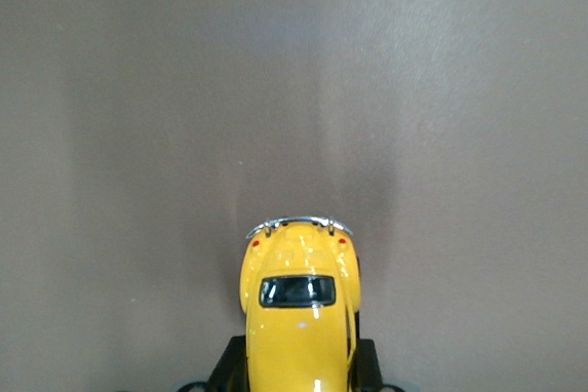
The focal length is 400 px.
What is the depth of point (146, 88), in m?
0.162
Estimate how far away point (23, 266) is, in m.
0.168
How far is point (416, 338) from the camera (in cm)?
17.6
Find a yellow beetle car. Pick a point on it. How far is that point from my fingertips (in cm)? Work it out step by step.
Where the fingertips would meet: at (304, 361), depth ≈ 16.4 cm
Yellow beetle car: at (300, 281), depth ≈ 13.9 cm
Forward = object depth − fingertip depth = 13.9 − 16.4 = -2.5 cm
Right of the fingertips ≈ 0.0 cm
Down from the fingertips ≈ -3.7 cm
Distance = √(forward² + right² + down²) = √((-2.5)² + 0.0² + (-3.7)²) = 4.5 cm
